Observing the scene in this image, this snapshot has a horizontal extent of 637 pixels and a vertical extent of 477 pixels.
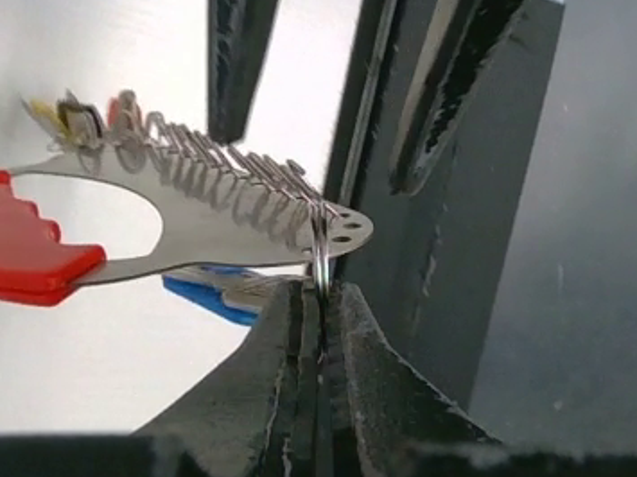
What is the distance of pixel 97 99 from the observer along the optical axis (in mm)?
375

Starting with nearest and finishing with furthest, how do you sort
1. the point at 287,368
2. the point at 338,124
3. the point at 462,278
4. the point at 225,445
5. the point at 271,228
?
the point at 225,445 < the point at 287,368 < the point at 271,228 < the point at 338,124 < the point at 462,278

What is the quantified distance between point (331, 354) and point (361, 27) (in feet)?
1.217

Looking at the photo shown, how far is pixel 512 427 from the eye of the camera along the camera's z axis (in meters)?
0.579

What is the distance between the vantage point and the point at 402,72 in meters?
0.468

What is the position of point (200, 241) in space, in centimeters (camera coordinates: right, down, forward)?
(-2.6, 0.1, 17.4)

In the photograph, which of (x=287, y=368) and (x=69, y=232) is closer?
(x=287, y=368)

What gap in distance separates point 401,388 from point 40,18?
32.0 centimetres

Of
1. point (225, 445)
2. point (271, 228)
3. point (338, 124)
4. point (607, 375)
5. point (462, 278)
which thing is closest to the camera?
point (225, 445)

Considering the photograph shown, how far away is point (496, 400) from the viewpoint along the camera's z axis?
1.850 feet

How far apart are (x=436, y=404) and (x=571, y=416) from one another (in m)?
0.570

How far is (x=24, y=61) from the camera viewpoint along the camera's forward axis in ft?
1.167

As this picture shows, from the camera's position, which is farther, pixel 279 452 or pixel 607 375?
pixel 607 375

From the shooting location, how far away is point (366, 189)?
0.470 m

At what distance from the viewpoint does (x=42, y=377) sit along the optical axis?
0.391 meters

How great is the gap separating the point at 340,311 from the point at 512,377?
47.4cm

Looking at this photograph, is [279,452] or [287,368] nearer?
[279,452]

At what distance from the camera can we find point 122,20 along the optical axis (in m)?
0.374

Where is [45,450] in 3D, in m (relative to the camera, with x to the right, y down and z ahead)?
(-0.012, 0.009, 0.034)

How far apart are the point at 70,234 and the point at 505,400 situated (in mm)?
339

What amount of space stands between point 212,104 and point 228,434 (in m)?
0.071

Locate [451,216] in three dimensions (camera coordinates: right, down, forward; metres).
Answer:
(0.086, -0.015, 0.507)

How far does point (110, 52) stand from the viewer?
37.5cm
